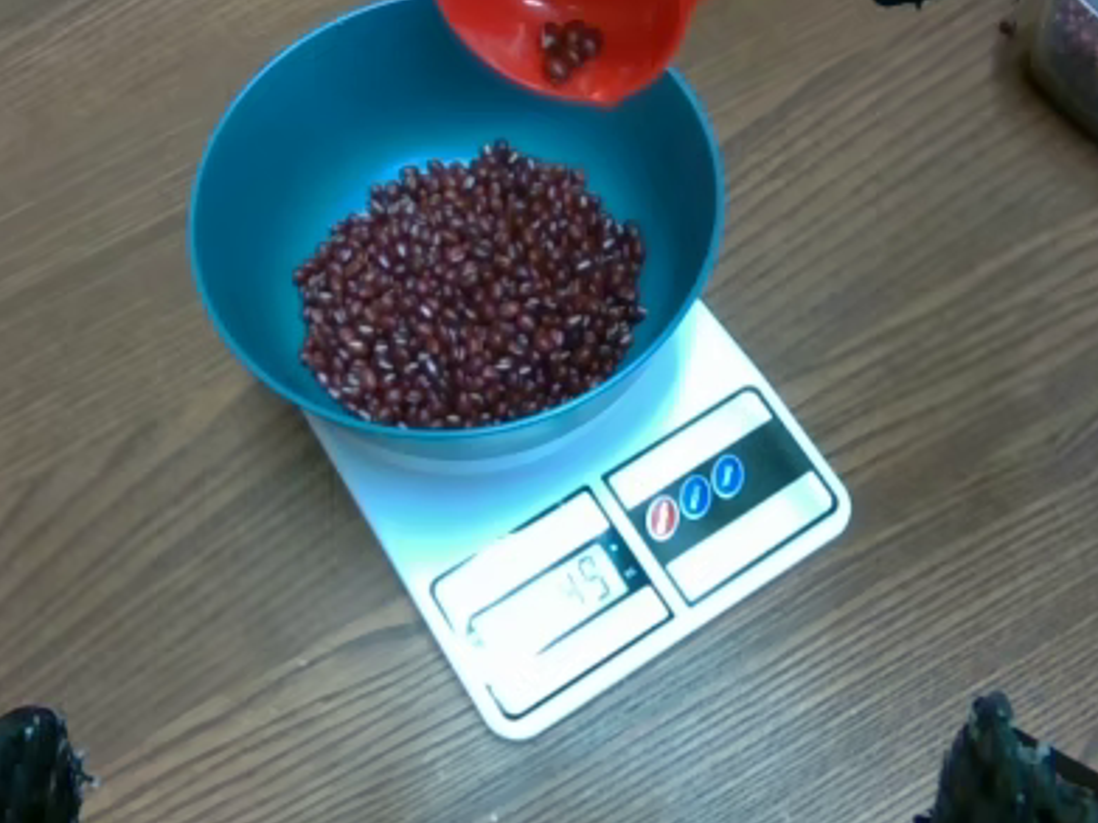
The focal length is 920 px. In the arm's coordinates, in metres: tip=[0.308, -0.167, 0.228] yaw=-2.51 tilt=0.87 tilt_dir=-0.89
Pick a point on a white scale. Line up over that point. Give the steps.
White scale: pixel (577, 549)
Going straight down, the gripper lands at: (555, 818)
Error right in the image: about 0.008 m
Error up in the image: about 0.089 m
Image right, in the arm's axes = (cos(yaw), sin(yaw)) = (cos(-2.51), sin(-2.51)) = (-0.807, -0.590)
Image up, in the arm's axes = (-sin(yaw), cos(yaw)) = (0.590, -0.807)
Move = error right * image right + error up * image up = 0.008 * (-0.807, -0.590) + 0.089 * (0.590, -0.807) = (0.046, -0.077) m
Target = tip + move = (0.308, -0.167) + (0.046, -0.077) = (0.354, -0.244) m
Distance to move = sqrt(0.046^2 + (-0.077)^2) = 0.090 m
Lined up before moving (within 0.02 m)? 0.090 >= 0.02, so no
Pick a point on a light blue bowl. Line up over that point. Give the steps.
Light blue bowl: pixel (377, 99)
Going straight down, the gripper lands at: (555, 818)
Error right in the image: about -0.064 m
Error up in the image: about 0.245 m
Image right, in the arm's axes = (cos(yaw), sin(yaw)) = (cos(-2.51), sin(-2.51)) = (-0.807, -0.590)
Image up, in the arm's axes = (-sin(yaw), cos(yaw)) = (0.590, -0.807)
Move = error right * image right + error up * image up = -0.064 * (-0.807, -0.590) + 0.245 * (0.590, -0.807) = (0.196, -0.160) m
Target = tip + move = (0.308, -0.167) + (0.196, -0.160) = (0.504, -0.327) m
Distance to move = sqrt(0.196^2 + (-0.160)^2) = 0.253 m
Lined up before moving (within 0.02 m)? 0.253 >= 0.02, so no
